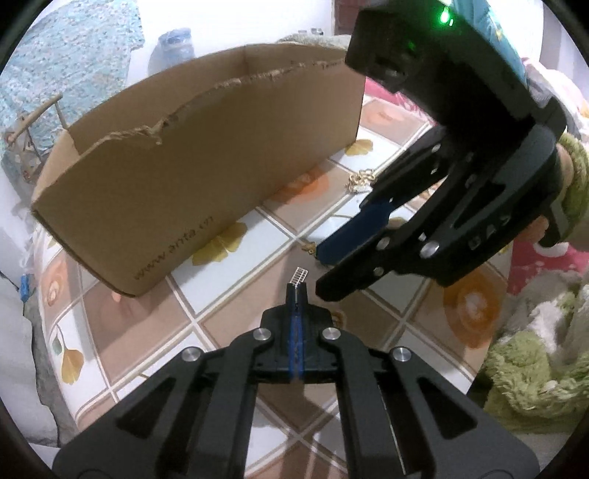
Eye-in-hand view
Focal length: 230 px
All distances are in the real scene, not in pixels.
range pixel [282, 306] to pixel [434, 334]: 11.0 cm.
pixel [161, 93] distance to camera: 22.4 cm.
viewer distance to pixel [434, 334]: 12.3 cm.
distance camera to pixel [282, 306]: 10.1 cm.
